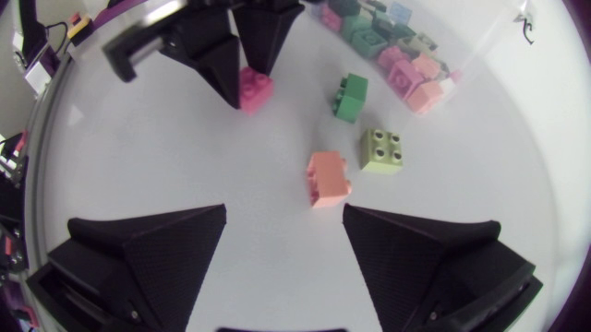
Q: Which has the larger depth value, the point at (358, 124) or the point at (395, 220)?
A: The point at (358, 124) is the more distant one.
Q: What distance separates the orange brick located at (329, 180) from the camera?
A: About 131mm.
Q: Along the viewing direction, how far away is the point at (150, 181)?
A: Maybe 154mm.
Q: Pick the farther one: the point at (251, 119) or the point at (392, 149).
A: The point at (251, 119) is more distant.
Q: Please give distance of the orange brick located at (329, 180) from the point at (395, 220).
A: roughly 69mm
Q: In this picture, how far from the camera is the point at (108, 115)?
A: Looks like 183mm.
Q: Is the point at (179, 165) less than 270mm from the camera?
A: Yes
